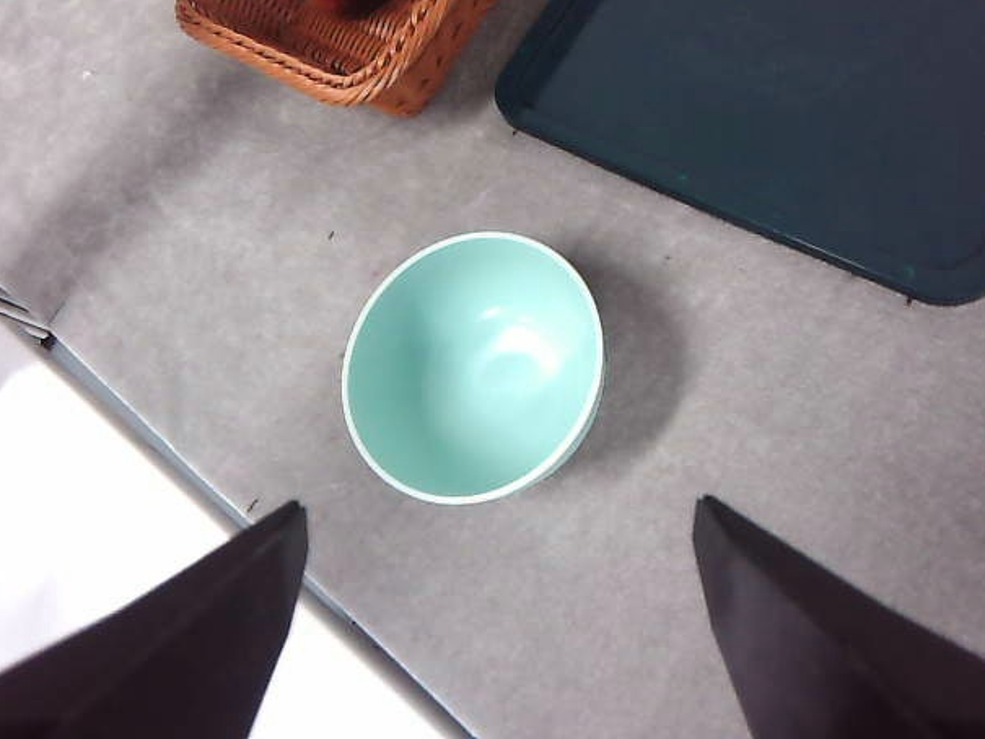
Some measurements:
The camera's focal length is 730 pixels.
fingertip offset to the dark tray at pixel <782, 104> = right by 13.5 cm, up by 5.2 cm and forward by 26.6 cm
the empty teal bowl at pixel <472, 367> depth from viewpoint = 36.8 cm
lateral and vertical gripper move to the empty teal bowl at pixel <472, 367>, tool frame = left by 1.4 cm and down by 7.1 cm
